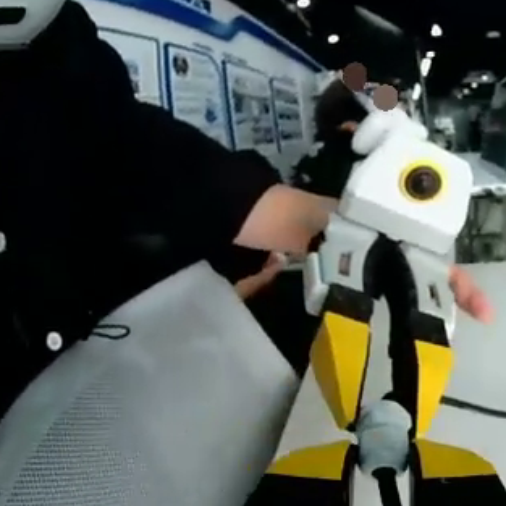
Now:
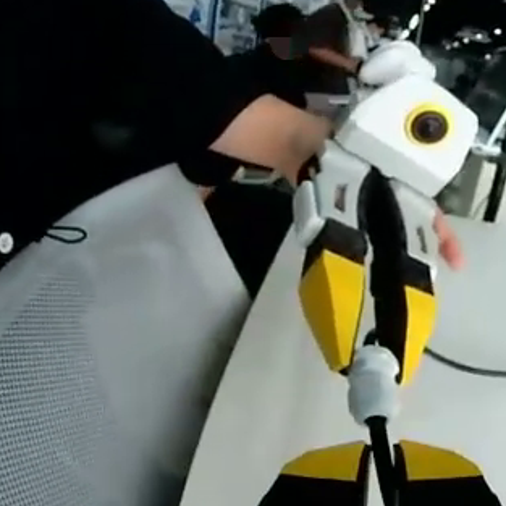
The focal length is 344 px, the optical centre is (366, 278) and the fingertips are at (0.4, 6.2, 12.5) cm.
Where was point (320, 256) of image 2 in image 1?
[323, 318]
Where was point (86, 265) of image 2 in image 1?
[131, 358]
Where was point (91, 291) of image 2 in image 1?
[138, 381]
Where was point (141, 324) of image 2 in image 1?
[190, 409]
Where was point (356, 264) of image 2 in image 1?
[361, 323]
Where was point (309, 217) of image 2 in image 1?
[314, 285]
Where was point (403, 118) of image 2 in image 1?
[396, 179]
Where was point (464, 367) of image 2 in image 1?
out of view
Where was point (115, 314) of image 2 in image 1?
[164, 401]
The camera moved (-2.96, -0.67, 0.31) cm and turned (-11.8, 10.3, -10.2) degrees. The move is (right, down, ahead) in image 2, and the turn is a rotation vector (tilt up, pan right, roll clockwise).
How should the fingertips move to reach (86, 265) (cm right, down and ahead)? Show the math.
Same point in image 1: (131, 358)
Lens distortion: too large to triangulate
Depth ~ 20.2 cm
Right of the camera ~ -21.8 cm
Down from the camera ~ -1.0 cm
Offset = (right, down, depth) - fingertips = (-21.8, -1.0, 20.2) - (0.4, 6.2, 12.5) = (-22.2, -7.2, 7.7) cm
Between the fingers? no
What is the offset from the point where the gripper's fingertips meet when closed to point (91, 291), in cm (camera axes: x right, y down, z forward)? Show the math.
Same point in image 1: (138, 381)
Lens distortion: too large to triangulate
Depth ~ 20.3 cm
Right of the camera ~ -21.2 cm
Down from the camera ~ 1.1 cm
Offset = (right, down, depth) - fingertips = (-21.2, 1.1, 20.3) - (0.4, 6.2, 12.5) = (-21.6, -5.1, 7.8) cm
Between the fingers? no
